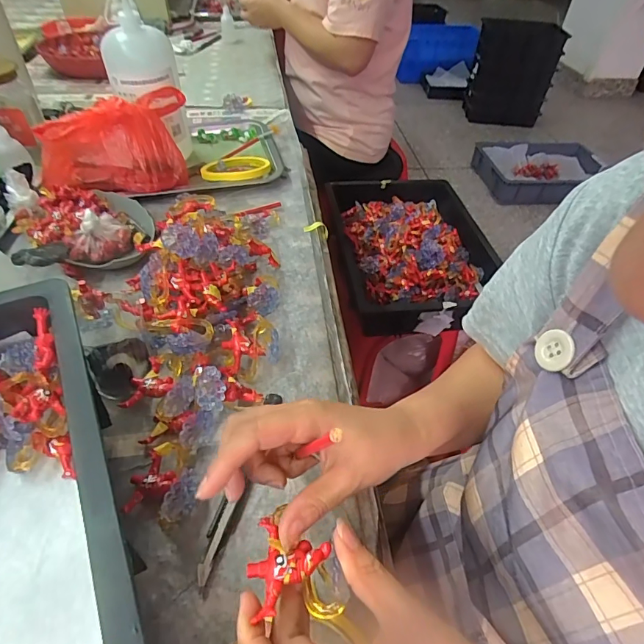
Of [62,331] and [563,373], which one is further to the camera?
[62,331]

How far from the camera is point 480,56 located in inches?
84.05

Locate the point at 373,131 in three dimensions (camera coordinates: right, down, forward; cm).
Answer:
(12.5, -46.4, 105.8)

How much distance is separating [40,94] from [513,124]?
223.5cm

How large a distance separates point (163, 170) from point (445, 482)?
51.3cm

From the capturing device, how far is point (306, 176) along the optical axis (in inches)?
26.26

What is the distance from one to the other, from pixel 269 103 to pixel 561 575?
0.867 m

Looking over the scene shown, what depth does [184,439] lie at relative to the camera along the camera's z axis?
0.341 m

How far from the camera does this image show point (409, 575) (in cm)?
38.1

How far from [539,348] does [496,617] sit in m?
0.187

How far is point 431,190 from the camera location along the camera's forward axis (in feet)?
3.337

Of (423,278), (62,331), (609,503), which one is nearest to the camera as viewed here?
(609,503)

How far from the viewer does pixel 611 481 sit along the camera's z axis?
0.200 m

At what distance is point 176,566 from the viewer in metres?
0.299

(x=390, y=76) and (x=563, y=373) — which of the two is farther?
(x=390, y=76)

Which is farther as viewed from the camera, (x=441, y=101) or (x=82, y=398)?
(x=441, y=101)

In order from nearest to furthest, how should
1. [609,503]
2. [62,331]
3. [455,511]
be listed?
[609,503] → [62,331] → [455,511]

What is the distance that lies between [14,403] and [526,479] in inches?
14.06

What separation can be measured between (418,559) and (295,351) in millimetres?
219

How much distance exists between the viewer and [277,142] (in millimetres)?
711

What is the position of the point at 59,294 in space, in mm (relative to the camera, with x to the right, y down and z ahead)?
(-210, -22, 347)

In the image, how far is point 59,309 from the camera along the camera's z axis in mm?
335

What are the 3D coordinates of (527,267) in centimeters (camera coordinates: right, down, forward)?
(14.3, -3.8, 30.2)
